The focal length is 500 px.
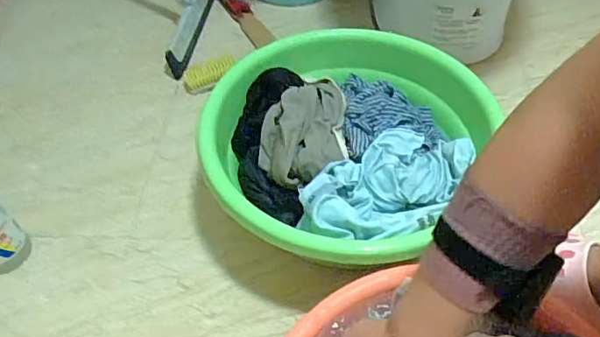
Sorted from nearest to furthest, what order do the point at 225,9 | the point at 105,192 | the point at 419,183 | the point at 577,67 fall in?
the point at 577,67, the point at 419,183, the point at 105,192, the point at 225,9

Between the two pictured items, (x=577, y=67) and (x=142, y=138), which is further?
(x=142, y=138)

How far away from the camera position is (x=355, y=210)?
1.821 ft

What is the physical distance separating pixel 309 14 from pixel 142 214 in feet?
1.732

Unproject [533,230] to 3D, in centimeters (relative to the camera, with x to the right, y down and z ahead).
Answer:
(15.7, 4.2, 32.6)

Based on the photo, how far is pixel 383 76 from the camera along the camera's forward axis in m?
0.714

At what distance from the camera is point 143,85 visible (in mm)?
836

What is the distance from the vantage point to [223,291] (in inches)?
23.68

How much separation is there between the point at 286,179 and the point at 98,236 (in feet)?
0.857

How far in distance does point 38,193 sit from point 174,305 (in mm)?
267

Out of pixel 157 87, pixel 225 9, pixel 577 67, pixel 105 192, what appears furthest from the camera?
pixel 225 9

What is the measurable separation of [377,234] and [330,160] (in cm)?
10.5

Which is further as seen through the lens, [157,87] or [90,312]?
[157,87]

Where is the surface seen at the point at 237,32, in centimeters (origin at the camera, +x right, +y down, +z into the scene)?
(-11.1, -24.5, 91.4)

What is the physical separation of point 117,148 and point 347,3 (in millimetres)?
520

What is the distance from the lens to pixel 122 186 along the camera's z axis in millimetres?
703

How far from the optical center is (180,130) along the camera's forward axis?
762 millimetres

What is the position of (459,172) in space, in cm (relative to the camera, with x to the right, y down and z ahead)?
(18.1, 0.5, 55.7)

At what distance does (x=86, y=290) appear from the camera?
60.3 centimetres

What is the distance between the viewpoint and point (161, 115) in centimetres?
78.6

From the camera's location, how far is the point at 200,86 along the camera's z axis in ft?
2.632

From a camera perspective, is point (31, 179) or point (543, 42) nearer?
point (31, 179)

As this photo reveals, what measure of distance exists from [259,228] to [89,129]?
1.318ft
